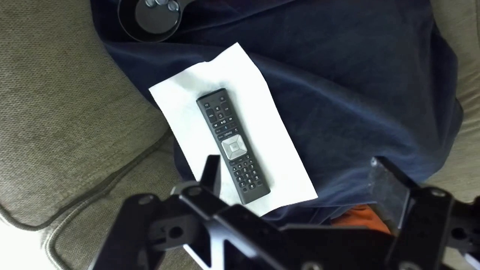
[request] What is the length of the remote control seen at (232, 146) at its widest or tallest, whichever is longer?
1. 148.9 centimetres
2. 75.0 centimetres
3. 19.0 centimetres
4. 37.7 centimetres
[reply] 3
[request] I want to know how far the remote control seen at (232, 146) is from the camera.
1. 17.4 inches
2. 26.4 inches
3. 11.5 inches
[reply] 1
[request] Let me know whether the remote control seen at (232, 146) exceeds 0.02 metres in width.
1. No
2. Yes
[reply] 2
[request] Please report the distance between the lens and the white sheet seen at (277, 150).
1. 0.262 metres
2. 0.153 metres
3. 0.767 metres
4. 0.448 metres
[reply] 4
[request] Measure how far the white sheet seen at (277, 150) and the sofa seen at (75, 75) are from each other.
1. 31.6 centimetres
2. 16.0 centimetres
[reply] 1
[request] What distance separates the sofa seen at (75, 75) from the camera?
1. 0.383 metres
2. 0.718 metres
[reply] 1
